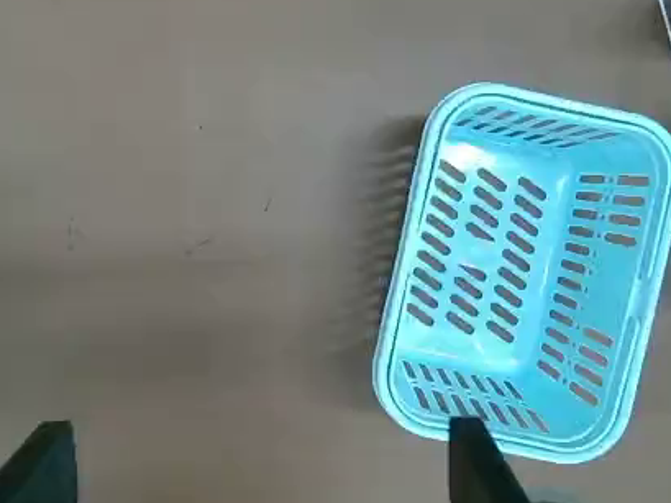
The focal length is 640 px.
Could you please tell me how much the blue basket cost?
Can't tell from the photo

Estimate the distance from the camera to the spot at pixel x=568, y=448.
roughly 51.5 cm

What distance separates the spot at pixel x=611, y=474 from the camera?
roughly 67.2 cm

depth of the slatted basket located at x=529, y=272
roughly 64.0 cm

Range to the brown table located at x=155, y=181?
roughly 60.5 cm

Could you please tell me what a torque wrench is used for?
Tightening fasteners to a set torque

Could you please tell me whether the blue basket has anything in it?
The blue basket is empty.

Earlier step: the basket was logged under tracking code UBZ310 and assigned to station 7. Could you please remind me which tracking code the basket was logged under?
The basket was logged under tracking code UBZ310.

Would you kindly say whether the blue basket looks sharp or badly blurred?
Fairly sharp

